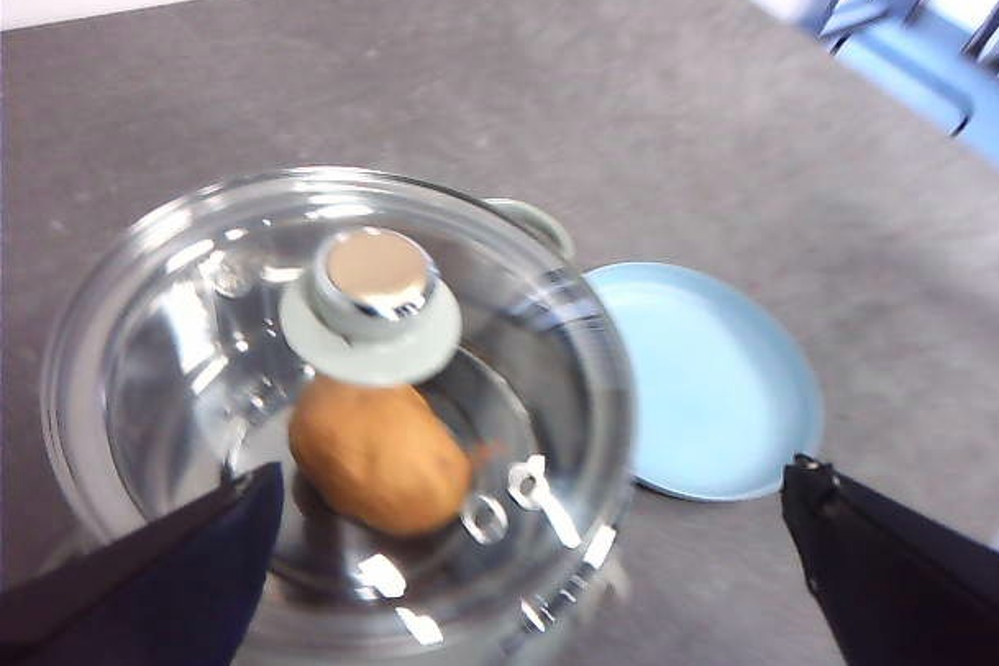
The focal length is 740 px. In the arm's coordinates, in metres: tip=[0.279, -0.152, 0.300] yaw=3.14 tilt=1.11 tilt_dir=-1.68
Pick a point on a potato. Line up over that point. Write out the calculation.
Potato: pixel (381, 455)
Spot straight below the gripper: below the picture
Offset right in the picture ≈ -0.034 m
Offset up in the picture ≈ 0.120 m
Picture right, in the arm's axes = (cos(yaw), sin(yaw)) = (cos(3.14), sin(3.14)) = (-1.000, 0.002)
Picture up, in the arm's axes = (-sin(yaw), cos(yaw)) = (-0.002, -1.000)
Move = offset right · picture right + offset up · picture up = -0.034 · (-1.000, 0.002) + 0.120 · (-0.002, -1.000) = (0.034, -0.120) m
Target = tip + move = (0.279, -0.152) + (0.034, -0.120) = (0.313, -0.272) m
Length of the move = √(0.034² + (-0.120)²) = 0.125 m
Lined up before the move (within 0.02 m)? 0.125 ≥ 0.02, so no
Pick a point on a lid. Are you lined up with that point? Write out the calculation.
Lid: pixel (337, 414)
Spot straight below the gripper: below the picture
Offset right in the picture ≈ -0.057 m
Offset up in the picture ≈ 0.137 m
Picture right, in the arm's axes = (cos(yaw), sin(yaw)) = (cos(3.14), sin(3.14)) = (-1.000, 0.002)
Picture up, in the arm's axes = (-sin(yaw), cos(yaw)) = (-0.002, -1.000)
Move = offset right · picture right + offset up · picture up = -0.057 · (-1.000, 0.002) + 0.137 · (-0.002, -1.000) = (0.057, -0.137) m
Target = tip + move = (0.279, -0.152) + (0.057, -0.137) = (0.336, -0.289) m
Length of the move = √(0.057² + (-0.137)²) = 0.148 m
Lined up (within 0.02 m)? 0.148 ≥ 0.02, so no
